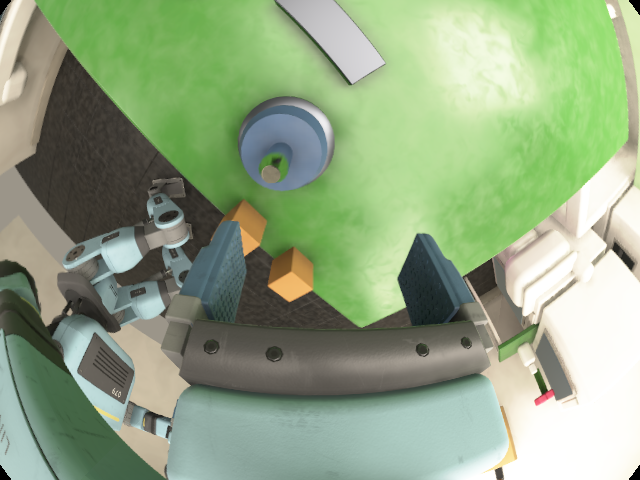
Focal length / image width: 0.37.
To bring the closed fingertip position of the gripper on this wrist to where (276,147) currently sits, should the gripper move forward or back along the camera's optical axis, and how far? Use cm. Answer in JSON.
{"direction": "forward", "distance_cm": 7.6}

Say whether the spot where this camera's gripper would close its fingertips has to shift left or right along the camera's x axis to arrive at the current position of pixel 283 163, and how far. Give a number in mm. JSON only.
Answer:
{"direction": "left", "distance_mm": 35}

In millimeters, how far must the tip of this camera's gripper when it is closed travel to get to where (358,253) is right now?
265

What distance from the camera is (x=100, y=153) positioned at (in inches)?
39.12

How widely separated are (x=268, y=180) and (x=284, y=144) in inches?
2.31

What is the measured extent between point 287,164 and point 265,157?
0.065ft

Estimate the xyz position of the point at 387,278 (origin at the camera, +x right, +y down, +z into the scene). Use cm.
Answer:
(12.7, 7.2, 42.7)

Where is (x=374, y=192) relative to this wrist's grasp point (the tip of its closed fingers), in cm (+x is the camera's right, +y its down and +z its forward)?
(7.3, -7.5, 19.2)

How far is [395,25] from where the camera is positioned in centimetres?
18.6

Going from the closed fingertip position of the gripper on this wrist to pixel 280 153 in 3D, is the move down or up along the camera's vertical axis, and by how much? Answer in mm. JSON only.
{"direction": "up", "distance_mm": 83}

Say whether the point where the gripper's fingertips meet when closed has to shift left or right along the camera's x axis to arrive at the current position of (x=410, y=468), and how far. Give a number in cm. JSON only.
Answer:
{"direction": "right", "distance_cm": 1.6}

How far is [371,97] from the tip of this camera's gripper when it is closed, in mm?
220

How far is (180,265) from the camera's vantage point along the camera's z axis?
105.7cm

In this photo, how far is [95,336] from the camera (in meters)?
0.434

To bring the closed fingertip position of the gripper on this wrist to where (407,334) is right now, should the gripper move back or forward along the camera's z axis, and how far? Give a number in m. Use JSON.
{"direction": "back", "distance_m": 0.066}

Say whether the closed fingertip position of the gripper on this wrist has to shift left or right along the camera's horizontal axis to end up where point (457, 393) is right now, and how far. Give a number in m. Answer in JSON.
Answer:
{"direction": "right", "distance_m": 0.034}

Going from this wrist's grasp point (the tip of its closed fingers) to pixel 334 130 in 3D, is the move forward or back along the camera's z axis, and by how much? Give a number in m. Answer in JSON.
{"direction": "forward", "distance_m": 0.139}

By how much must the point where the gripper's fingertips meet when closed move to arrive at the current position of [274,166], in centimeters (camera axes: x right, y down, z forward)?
(-4.1, -6.6, 4.8)

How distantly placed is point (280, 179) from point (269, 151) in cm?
3.5

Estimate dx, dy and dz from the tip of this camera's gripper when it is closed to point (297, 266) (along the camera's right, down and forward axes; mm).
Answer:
(-38, 32, 219)
